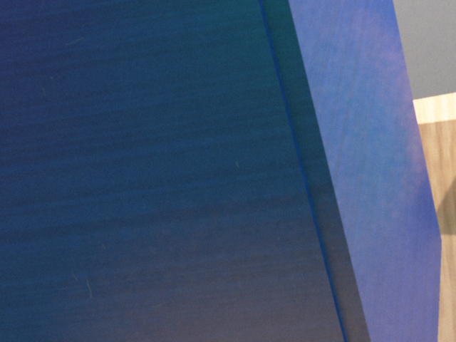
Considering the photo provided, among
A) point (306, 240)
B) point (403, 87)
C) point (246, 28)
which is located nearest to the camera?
point (246, 28)

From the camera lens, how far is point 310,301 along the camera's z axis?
16.15 inches

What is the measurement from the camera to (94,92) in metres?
0.387

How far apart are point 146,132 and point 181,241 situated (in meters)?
0.037

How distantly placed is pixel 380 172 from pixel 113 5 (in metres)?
0.150

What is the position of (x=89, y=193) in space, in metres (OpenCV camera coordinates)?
(-0.041, 0.007, 0.404)

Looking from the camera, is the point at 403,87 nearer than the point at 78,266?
No

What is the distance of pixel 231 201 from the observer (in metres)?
0.397

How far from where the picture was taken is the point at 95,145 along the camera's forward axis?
0.395 meters

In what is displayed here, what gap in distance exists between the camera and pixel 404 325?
0.491 meters

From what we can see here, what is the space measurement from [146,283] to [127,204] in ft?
0.092

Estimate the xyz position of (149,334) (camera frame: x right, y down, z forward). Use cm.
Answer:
(-2.4, 5.1, 42.6)

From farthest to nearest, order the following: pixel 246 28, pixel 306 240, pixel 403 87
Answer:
pixel 403 87
pixel 306 240
pixel 246 28

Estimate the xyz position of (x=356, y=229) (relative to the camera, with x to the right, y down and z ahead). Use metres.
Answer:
(0.040, 0.018, 0.421)

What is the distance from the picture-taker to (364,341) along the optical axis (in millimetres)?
419

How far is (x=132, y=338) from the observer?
0.428m

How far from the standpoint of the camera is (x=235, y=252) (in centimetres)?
40.6

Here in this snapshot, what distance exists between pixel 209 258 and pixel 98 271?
35 mm

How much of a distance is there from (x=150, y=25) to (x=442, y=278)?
0.286 metres

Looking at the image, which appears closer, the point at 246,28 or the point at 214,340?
the point at 246,28

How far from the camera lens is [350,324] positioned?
0.416 metres
